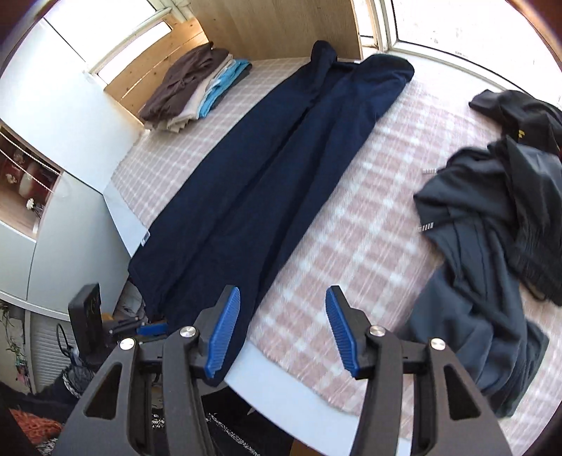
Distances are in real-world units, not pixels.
How far does the point at (x=182, y=310) sit from the point at (x=334, y=372)?
216 millimetres

Of the point at (x=334, y=372) and the point at (x=261, y=220), which lies nearer to the camera?
The point at (x=334, y=372)

Give me the direct distance from the point at (x=328, y=93) to the point at (x=312, y=142).
128 millimetres

Along the viewing direction, how far away is the point at (x=328, y=93)?
322 millimetres

Does the point at (x=312, y=142) lie beyond 130 millimetres of the camera? Yes or no?
Yes

Give me the depth of the point at (x=393, y=366).
60 millimetres

I'm trying to figure out if the point at (x=211, y=366) or the point at (x=182, y=310) is closer to the camera. Which?
The point at (x=211, y=366)

